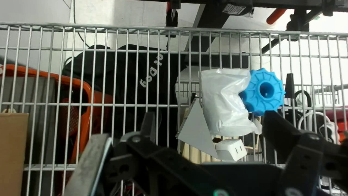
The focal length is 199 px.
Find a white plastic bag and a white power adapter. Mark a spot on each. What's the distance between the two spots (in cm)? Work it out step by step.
White plastic bag: at (225, 102), depth ≈ 32.6 cm
White power adapter: at (231, 149), depth ≈ 33.0 cm
Difference across the image ≈ 7.9 cm
Depth difference = 33.0 − 32.6 = 0.4 cm
Total distance = √(difference across the image² + depth difference²) = √(7.9² + 0.4²) = 7.9 cm
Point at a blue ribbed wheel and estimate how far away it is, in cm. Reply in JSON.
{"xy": [265, 91], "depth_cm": 35.7}
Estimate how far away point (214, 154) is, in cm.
33.3
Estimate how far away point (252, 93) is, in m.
0.343
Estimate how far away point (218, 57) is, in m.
0.406
